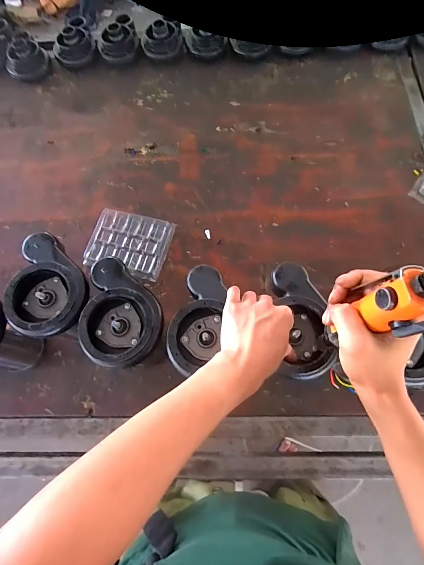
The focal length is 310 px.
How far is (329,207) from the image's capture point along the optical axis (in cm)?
73.3

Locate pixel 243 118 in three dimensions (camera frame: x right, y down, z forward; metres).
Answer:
(0.084, -0.443, 0.838)

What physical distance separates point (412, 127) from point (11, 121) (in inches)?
42.52

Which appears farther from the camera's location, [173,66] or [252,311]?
[173,66]

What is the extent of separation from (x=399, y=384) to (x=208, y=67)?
3.419ft

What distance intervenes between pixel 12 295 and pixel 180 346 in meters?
0.273

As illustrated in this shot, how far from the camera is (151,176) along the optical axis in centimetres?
78.1

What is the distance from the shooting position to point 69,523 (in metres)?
0.200

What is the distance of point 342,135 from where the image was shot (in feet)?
2.658

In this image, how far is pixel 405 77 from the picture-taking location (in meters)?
0.891

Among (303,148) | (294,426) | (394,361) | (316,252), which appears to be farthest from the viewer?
(303,148)

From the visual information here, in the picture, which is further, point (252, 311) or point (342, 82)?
point (342, 82)

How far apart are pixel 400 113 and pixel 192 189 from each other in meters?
0.598

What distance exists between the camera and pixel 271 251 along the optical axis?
69.8 centimetres

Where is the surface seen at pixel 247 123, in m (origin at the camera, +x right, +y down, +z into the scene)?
(0.095, -0.423, 0.829)

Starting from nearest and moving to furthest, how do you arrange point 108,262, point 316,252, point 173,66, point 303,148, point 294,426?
point 108,262 < point 294,426 < point 316,252 < point 303,148 < point 173,66

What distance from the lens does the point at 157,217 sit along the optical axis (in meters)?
0.723

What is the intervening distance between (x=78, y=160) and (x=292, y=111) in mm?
585

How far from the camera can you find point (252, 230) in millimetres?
714

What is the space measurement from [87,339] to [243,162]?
1.906 feet

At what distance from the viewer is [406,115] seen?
827mm

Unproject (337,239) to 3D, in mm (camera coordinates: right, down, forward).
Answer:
(284, -97, 702)

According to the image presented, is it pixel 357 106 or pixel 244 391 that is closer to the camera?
pixel 244 391
